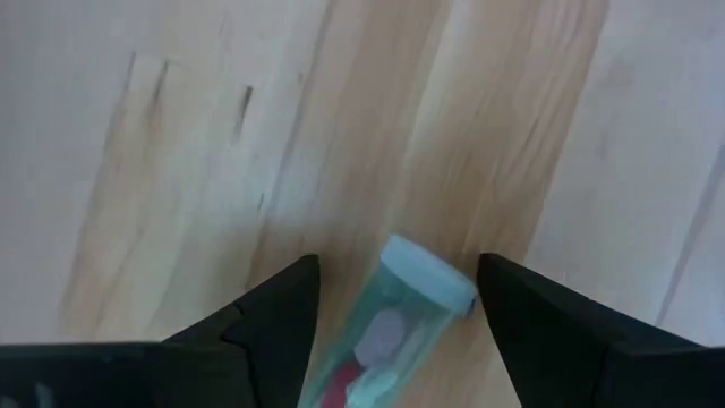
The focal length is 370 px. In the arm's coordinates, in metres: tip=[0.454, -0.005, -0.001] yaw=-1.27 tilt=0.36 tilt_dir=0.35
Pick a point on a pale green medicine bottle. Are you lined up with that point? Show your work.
Pale green medicine bottle: at (381, 339)
Where the gripper would land: (400, 271)
Gap right in the picture ≈ -0.006 m
Gap up in the picture ≈ -0.019 m
Picture right, in the arm's axes = (cos(yaw), sin(yaw)) = (cos(-1.27), sin(-1.27)) = (0.296, -0.955)
Picture up, in the arm's axes = (-sin(yaw), cos(yaw)) = (0.955, 0.296)
Move = gap right × picture right + gap up × picture up = -0.006 × (0.296, -0.955) + (-0.019) × (0.955, 0.296) = (-0.020, 0.000) m
Goal = tip + move = (0.454, -0.005) + (-0.020, 0.000) = (0.434, -0.005) m
Distance to move = √((-0.020)² + 0.000²) = 0.02000 m
Lined up (within 0.02 m)? 0.02000 ≥ 0.02, so no
